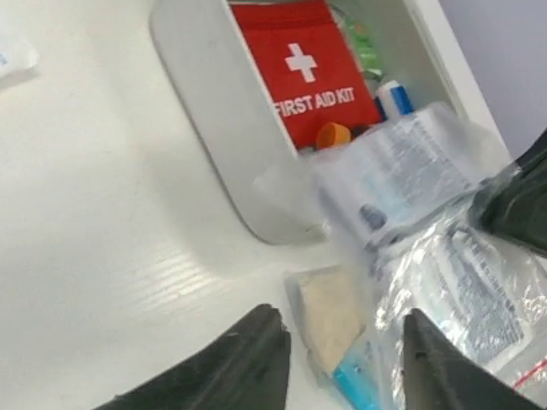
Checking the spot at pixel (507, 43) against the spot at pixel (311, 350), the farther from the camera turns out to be the spot at pixel (507, 43).
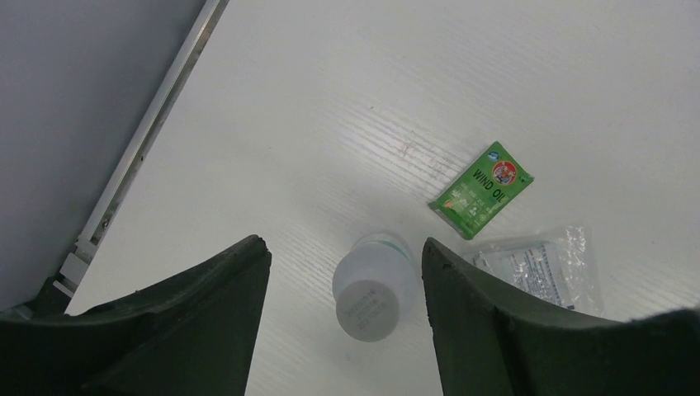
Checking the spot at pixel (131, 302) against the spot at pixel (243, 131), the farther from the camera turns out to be the spot at pixel (243, 131).
